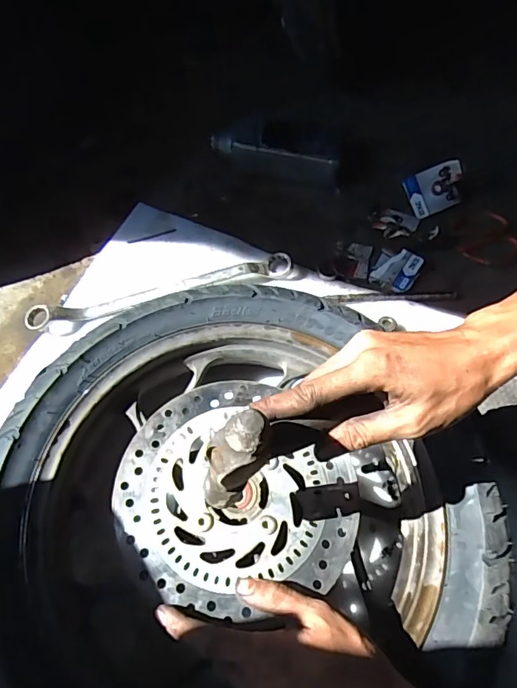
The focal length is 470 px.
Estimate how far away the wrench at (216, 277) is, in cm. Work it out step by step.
Edges: (24, 321), (292, 263)
Actual size across the view ≈ 37.7 cm
Size in pixels = √((292 − 24)² + (321 − 263)²) = 274 px
Depth = focal length × actual size / size in pixels = 470 × 37.7 / 274 = 64.7 cm
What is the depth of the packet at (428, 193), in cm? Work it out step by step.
Edges: (406, 196), (462, 173)
Actual size across the view ≈ 9.5 cm
Size in pixels = √((462 − 406)² + (196 − 173)²) = 61 px
Depth = focal length × actual size / size in pixels = 470 × 9.5 / 61 = 73.2 cm
